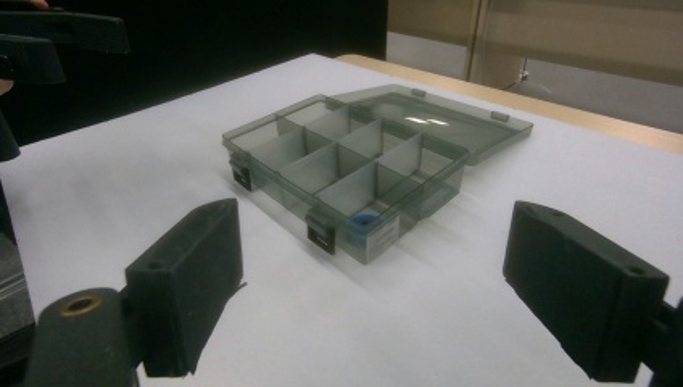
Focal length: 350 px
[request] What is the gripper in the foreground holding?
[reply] The gripper in the foreground isn't holding anything.
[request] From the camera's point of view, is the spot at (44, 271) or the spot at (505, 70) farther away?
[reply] the spot at (505, 70)
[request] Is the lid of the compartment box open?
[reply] Yes, it's open.
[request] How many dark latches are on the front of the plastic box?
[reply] There are two dark latches on the front of the box.
